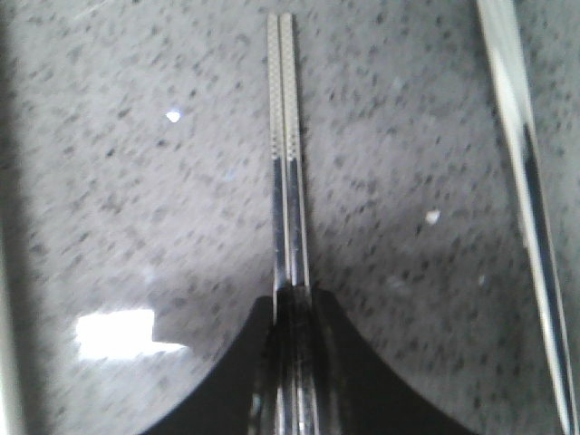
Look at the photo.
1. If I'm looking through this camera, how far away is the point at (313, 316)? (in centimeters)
I'd estimate 10.4 centimeters.
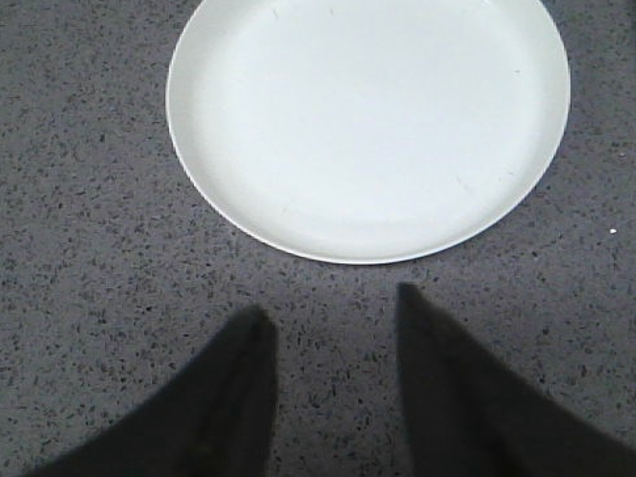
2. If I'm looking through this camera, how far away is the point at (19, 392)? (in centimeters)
I'd estimate 27.8 centimeters.
